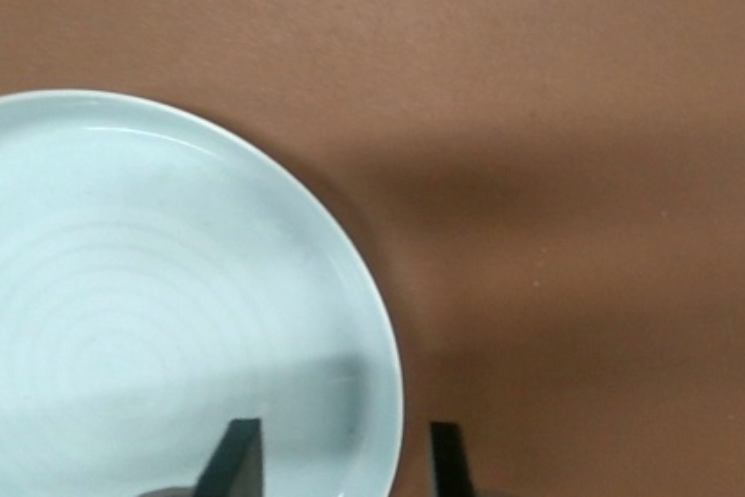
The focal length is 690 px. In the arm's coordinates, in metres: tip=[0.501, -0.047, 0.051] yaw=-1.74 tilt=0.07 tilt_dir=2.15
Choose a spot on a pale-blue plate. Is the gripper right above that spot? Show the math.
Pale-blue plate: pixel (87, 318)
Where the gripper would land: (365, 378)
Offset right in the picture: about -0.088 m
Offset up in the picture: about 0.018 m
Picture right, in the arm's axes = (cos(yaw), sin(yaw)) = (cos(-1.74), sin(-1.74)) = (-0.168, -0.986)
Picture up, in the arm's axes = (-sin(yaw), cos(yaw)) = (0.986, -0.168)
Move = offset right * picture right + offset up * picture up = -0.088 * (-0.168, -0.986) + 0.018 * (0.986, -0.168) = (0.033, 0.084) m
Goal = tip + move = (0.501, -0.047) + (0.033, 0.084) = (0.534, 0.037) m
Distance to move = sqrt(0.033^2 + 0.084^2) = 0.090 m
Lined up (within 0.02 m)? 0.090 >= 0.02, so no
